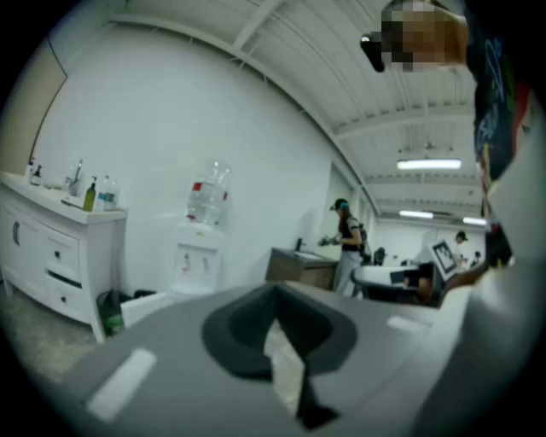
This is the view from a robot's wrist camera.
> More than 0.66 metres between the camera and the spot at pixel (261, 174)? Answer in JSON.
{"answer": true}
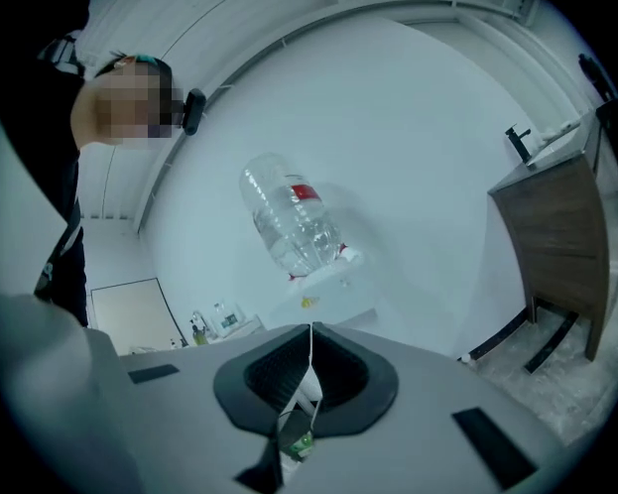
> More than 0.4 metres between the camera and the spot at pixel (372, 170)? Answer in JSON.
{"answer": true}
